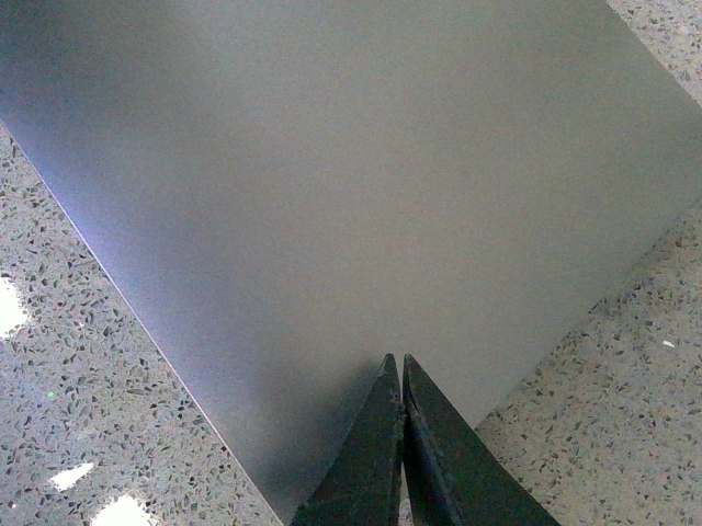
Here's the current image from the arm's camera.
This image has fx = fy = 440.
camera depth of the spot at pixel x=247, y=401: 12.3 centimeters
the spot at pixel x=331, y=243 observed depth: 11.9 centimeters
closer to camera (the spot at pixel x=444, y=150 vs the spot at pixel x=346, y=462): the spot at pixel x=346, y=462
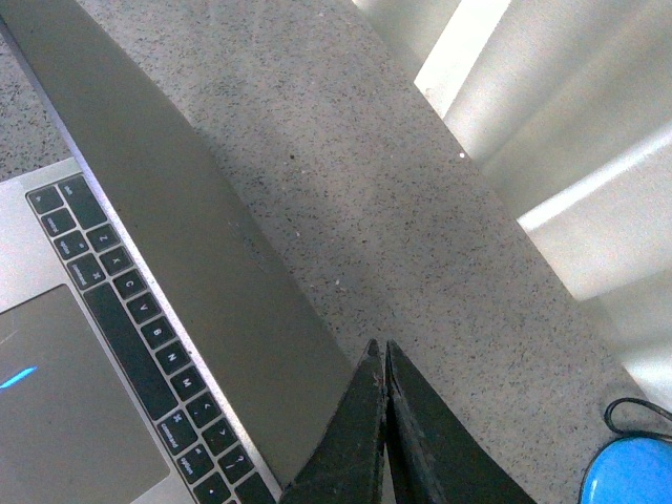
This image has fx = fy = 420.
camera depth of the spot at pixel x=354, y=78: 40.4 centimeters
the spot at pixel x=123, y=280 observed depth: 27.3 centimeters
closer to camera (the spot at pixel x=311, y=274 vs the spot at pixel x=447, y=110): the spot at pixel x=311, y=274
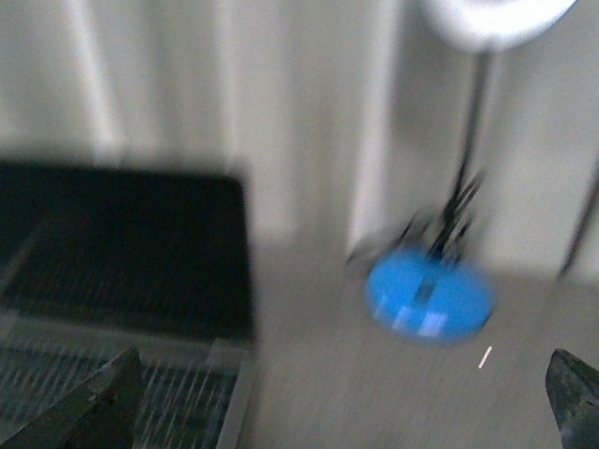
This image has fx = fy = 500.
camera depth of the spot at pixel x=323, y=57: 54.4 centimeters
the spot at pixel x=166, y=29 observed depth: 56.5 centimeters
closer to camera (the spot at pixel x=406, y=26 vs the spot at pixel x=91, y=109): the spot at pixel x=406, y=26
